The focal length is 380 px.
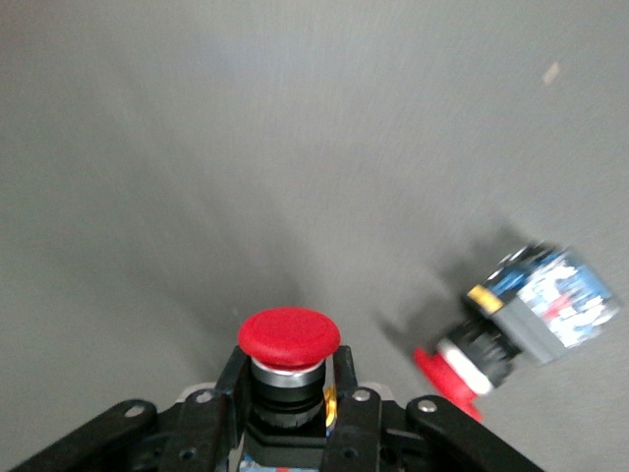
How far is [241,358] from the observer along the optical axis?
0.15m

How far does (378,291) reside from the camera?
0.597 feet

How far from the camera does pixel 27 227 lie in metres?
0.19

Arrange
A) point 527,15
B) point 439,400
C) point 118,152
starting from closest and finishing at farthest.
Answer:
point 439,400, point 527,15, point 118,152

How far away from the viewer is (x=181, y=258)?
18.5cm

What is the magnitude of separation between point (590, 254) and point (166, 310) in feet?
0.67

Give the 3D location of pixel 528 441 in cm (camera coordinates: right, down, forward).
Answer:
(10.6, 10.1, 18.9)

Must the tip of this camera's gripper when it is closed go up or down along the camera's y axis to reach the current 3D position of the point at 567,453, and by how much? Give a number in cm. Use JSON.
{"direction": "down", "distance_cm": 4.4}

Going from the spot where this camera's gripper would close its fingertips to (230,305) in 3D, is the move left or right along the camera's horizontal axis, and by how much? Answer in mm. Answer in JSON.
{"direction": "left", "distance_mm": 32}

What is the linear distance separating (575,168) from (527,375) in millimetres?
100

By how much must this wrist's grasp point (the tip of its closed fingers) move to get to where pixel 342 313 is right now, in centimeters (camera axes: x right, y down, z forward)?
(2.2, -2.7, 2.0)

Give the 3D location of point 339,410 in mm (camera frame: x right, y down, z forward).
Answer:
(6, 49, 110)

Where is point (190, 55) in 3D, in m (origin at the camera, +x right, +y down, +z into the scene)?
(-0.057, -0.083, 0.169)

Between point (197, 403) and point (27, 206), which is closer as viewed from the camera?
point (197, 403)

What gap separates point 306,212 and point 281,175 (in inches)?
0.81

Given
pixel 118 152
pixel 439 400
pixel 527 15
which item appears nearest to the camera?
pixel 439 400

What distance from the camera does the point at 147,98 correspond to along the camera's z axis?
0.569ft

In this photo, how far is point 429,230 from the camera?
176 millimetres

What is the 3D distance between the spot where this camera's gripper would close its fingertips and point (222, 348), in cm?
4.6

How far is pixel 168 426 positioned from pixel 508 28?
0.644ft

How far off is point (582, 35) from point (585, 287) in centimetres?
10.4

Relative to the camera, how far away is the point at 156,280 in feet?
0.61

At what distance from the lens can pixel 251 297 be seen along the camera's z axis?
18.6 centimetres

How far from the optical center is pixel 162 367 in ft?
0.64

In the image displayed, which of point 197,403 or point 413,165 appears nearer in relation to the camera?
point 197,403

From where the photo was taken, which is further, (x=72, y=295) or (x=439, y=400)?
(x=72, y=295)

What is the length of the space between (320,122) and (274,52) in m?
0.04
